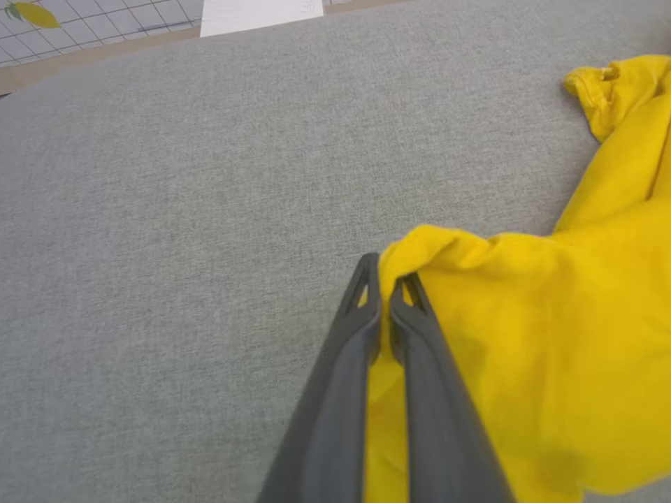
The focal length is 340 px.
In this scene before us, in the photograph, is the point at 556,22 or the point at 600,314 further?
the point at 556,22

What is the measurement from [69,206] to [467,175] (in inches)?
9.13

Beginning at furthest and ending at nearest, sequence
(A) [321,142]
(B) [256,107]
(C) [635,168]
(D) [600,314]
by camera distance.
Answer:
(B) [256,107] → (A) [321,142] → (C) [635,168] → (D) [600,314]

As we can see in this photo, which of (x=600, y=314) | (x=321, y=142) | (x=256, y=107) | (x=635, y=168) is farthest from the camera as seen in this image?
(x=256, y=107)

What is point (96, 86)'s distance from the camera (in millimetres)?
258

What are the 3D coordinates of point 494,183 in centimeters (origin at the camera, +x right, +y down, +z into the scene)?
(8.3, -3.6, 16.8)

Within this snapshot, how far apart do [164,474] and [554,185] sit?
0.226 metres

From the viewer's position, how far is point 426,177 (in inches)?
6.93

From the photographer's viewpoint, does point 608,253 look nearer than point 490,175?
Yes

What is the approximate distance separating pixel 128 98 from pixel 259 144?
114mm

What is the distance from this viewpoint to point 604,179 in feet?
0.474

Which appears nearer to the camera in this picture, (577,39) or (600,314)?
(600,314)

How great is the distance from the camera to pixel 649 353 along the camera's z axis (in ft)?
0.346

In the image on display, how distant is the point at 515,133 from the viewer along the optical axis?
0.580ft

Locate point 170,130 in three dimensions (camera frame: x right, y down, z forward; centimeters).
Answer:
(-10.4, -7.6, 22.2)

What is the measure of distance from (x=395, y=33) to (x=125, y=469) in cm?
28.8

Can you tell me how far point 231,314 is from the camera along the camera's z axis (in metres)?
0.169

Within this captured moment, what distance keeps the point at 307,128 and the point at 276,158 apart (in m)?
0.027

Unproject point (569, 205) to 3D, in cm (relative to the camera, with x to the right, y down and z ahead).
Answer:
(11.2, -2.2, 15.0)

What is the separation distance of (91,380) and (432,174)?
19.7 centimetres

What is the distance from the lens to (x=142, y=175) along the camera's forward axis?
0.692ft

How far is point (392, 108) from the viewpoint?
19.7 centimetres

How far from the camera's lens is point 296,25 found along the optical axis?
24.9 centimetres
